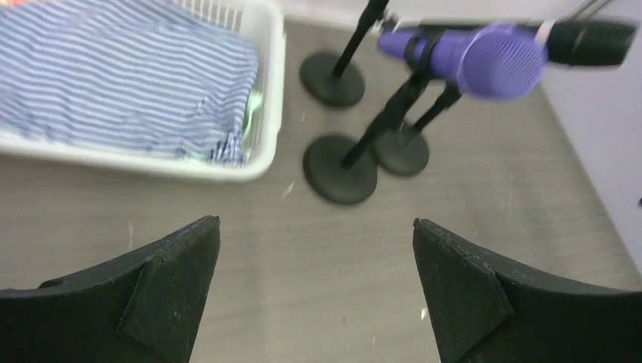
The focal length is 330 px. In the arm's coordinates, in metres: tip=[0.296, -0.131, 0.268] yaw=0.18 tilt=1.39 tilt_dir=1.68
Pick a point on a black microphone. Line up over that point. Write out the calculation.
Black microphone: pixel (589, 43)
Going straight down, the gripper lands at: (236, 302)
Offset right in the image ~ 0.256 m
Offset up in the image ~ 0.200 m
Image right, in the arm's axes = (cos(yaw), sin(yaw)) = (cos(0.18), sin(0.18)) = (0.984, 0.179)
Image up, in the arm's axes = (-sin(yaw), cos(yaw)) = (-0.179, 0.984)
Move = offset right * image right + offset up * image up = 0.256 * (0.984, 0.179) + 0.200 * (-0.179, 0.984) = (0.216, 0.243) m
New position = tip + move = (0.296, -0.131) + (0.216, 0.243) = (0.512, 0.112) m
Distance to move = sqrt(0.216**2 + 0.243**2) = 0.325 m
Lined up already (within 0.02 m)? 0.325 >= 0.02, so no
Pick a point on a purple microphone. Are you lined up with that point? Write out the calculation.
Purple microphone: pixel (491, 60)
Going straight down, the gripper lands at: (236, 302)
Offset right in the image ~ 0.113 m
Offset up in the image ~ 0.120 m
Image right, in the arm's axes = (cos(yaw), sin(yaw)) = (cos(0.18), sin(0.18)) = (0.984, 0.179)
Image up, in the arm's axes = (-sin(yaw), cos(yaw)) = (-0.179, 0.984)
Move = offset right * image right + offset up * image up = 0.113 * (0.984, 0.179) + 0.120 * (-0.179, 0.984) = (0.090, 0.138) m
New position = tip + move = (0.296, -0.131) + (0.090, 0.138) = (0.386, 0.007) m
Distance to move = sqrt(0.090**2 + 0.138**2) = 0.165 m
Lined up (within 0.02 m)? 0.165 >= 0.02, so no
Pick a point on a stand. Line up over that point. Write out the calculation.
Stand: pixel (333, 81)
Going straight down, the gripper lands at: (236, 302)
Offset right in the image ~ 0.106 m
Offset up in the image ~ 0.335 m
Image right, in the arm's axes = (cos(yaw), sin(yaw)) = (cos(0.18), sin(0.18)) = (0.984, 0.179)
Image up, in the arm's axes = (-sin(yaw), cos(yaw)) = (-0.179, 0.984)
Move = offset right * image right + offset up * image up = 0.106 * (0.984, 0.179) + 0.335 * (-0.179, 0.984) = (0.044, 0.349) m
New position = tip + move = (0.296, -0.131) + (0.044, 0.349) = (0.340, 0.218) m
Distance to move = sqrt(0.044**2 + 0.349**2) = 0.352 m
Lined up already (within 0.02 m)? 0.352 >= 0.02, so no
